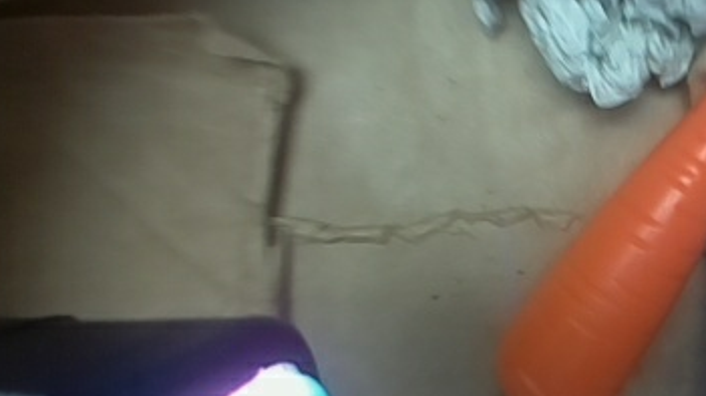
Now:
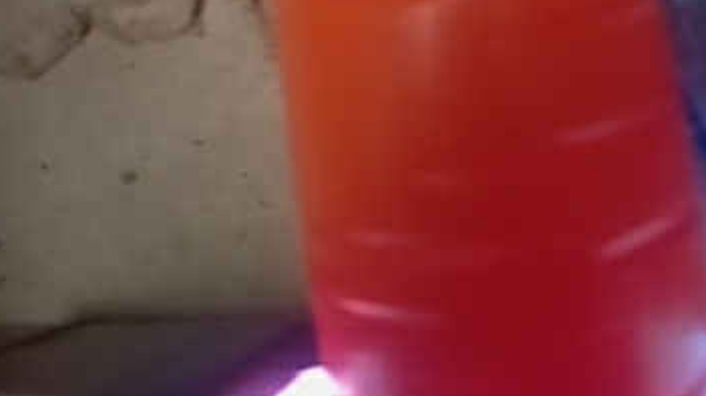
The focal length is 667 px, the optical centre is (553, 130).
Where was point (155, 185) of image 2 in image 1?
[530, 266]
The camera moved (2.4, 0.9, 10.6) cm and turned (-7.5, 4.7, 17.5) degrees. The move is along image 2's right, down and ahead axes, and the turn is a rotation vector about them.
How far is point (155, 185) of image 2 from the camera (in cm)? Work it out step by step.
Match in image 1: (530, 266)
Lens distortion: too large to triangulate
Estimated depth ≈ 5.8 cm
